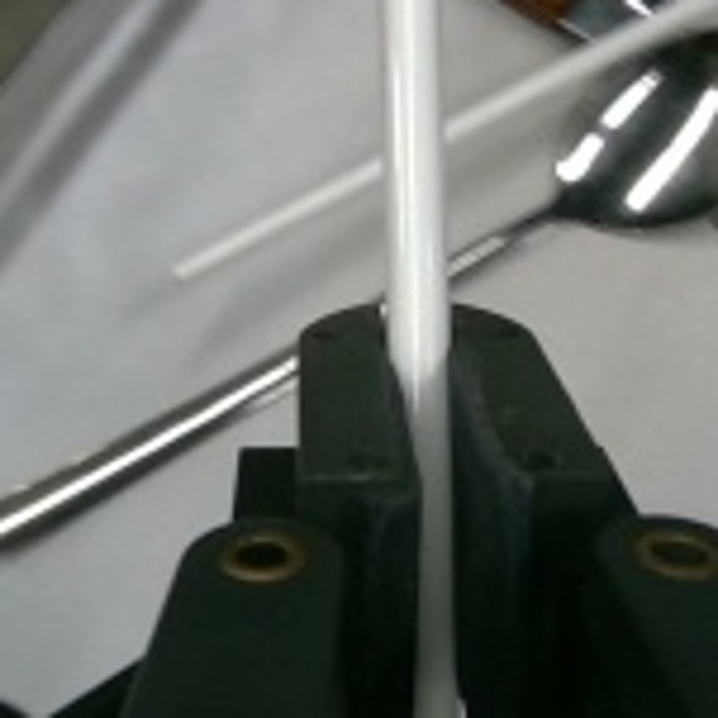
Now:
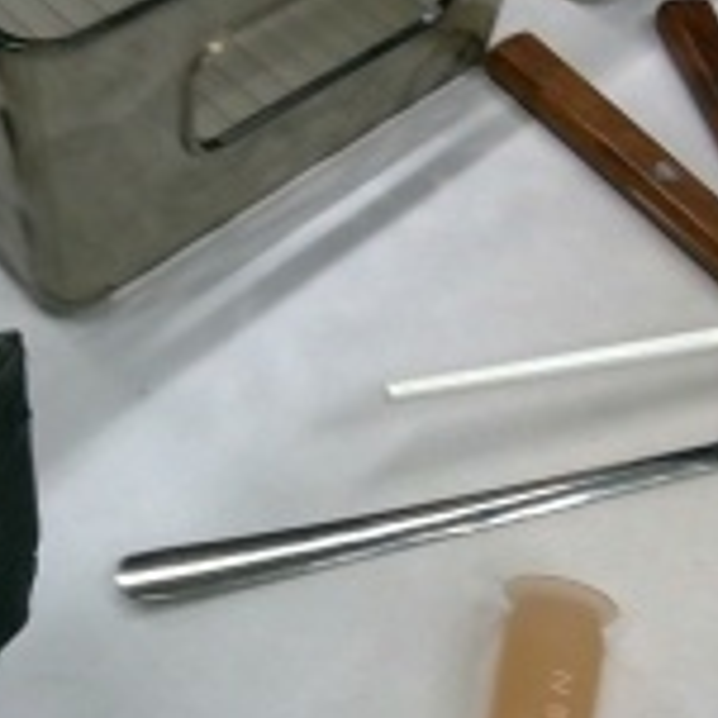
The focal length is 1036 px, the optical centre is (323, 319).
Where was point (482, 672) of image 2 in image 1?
hidden
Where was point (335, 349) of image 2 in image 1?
[131, 224]
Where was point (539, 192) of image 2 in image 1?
out of view
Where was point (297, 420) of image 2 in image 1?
[109, 315]
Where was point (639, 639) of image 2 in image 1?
hidden
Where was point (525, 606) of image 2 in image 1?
hidden
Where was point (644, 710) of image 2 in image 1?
hidden
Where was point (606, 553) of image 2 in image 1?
hidden
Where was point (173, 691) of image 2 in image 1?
[54, 627]
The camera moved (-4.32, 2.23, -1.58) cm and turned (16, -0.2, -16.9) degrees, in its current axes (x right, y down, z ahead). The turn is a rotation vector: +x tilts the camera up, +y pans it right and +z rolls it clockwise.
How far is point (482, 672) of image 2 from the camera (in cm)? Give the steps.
Same point in image 1: hidden, so can't triangulate
Depth ≈ 19.2 cm
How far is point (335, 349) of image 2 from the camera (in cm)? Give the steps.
Same point in image 1: (131, 224)
Lens distortion: small
With the camera's turn undone = (131, 224) rotated by (-16, 0.2, 16.9) degrees = (127, 459)
Parallax in x = 127 - 335 = -208 px
Pixels from centre = 127 - 323 = -196 px
Depth = (focal length * move right - pixels from centre * move ahead) / parallax = (1036 * (-4.32) - (-196) * (-1.58)) / (-208) = (-4475.52 - 309.68) / (-208) = -4785.2 / (-208) = 23.0 cm
